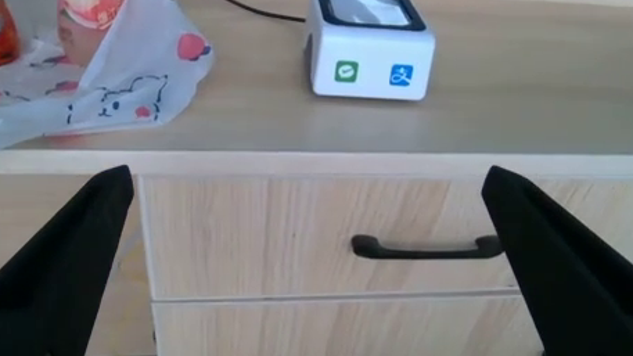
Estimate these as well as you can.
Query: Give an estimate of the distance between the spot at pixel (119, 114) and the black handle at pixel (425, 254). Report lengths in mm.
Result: Approximately 255 millimeters.
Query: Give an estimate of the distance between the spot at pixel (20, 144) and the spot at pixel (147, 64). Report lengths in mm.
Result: Approximately 103 millimeters.
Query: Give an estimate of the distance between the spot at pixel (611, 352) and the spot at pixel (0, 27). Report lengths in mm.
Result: Approximately 453 millimeters.
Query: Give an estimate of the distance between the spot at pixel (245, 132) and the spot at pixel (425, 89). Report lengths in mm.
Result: Approximately 192 millimeters.
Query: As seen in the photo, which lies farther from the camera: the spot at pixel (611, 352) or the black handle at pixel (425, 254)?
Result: It would be the black handle at pixel (425, 254).
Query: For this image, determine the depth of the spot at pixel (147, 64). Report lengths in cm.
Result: Somewhere near 32.7 centimeters.
